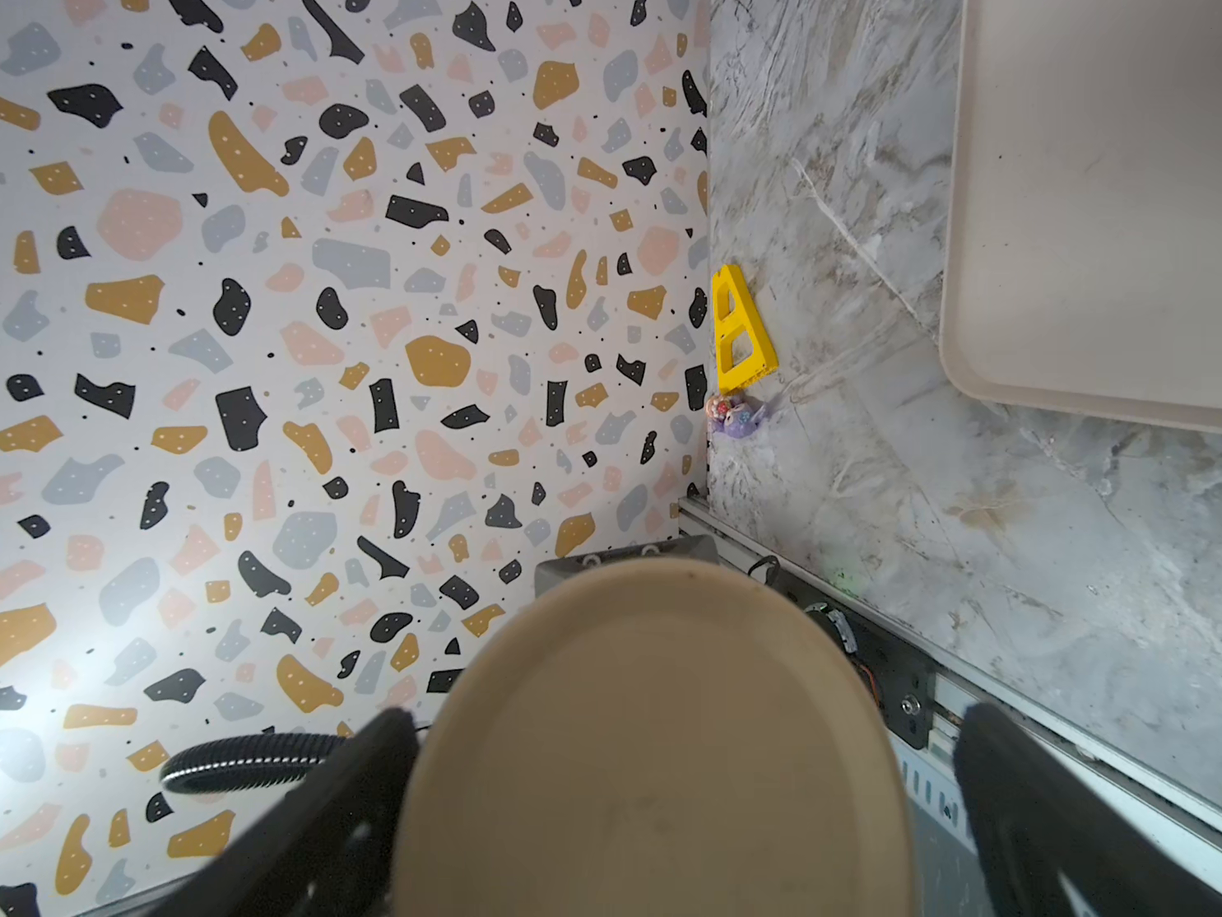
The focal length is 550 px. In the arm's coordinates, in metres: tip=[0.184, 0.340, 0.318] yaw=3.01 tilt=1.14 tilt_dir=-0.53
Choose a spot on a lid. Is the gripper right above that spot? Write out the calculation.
Lid: pixel (655, 741)
Where the gripper would land: (693, 735)
Error right in the picture ≈ -0.001 m
Error up in the picture ≈ 0.001 m
Picture right, in the arm's axes = (cos(yaw), sin(yaw)) = (cos(3.01), sin(3.01)) = (-0.991, 0.131)
Picture up, in the arm's axes = (-sin(yaw), cos(yaw)) = (-0.131, -0.991)
Move = error right × picture right + error up × picture up = -0.001 × (-0.991, 0.131) + 0.001 × (-0.131, -0.991) = (0.001, -0.001) m
New position = tip + move = (0.184, 0.340) + (0.001, -0.001) = (0.185, 0.339) m
Distance to move = √(0.001² + (-0.001)²) = 0.001 m
Lined up (within 0.02 m)? 0.001 < 0.02, so yes
